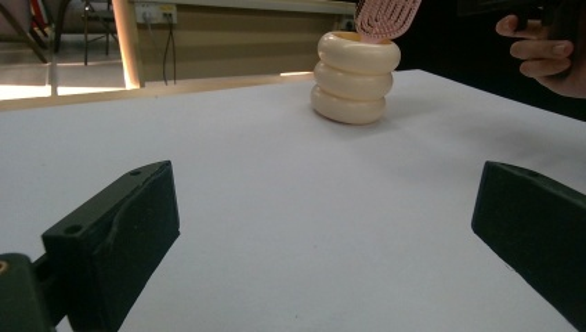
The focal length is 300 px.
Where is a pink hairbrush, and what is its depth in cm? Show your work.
Position in the image: (375, 20)
Endpoints: (355, 21), (411, 21)
Size in the image = 411 - 355 = 56 px
Physical size ≈ 6.4 cm
Distance = focal length × physical size / size in the image = 300 × 6.4 / 56 = 34.3 cm
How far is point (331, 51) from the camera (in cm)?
35.8
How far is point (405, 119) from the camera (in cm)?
43.6
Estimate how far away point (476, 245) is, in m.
0.227
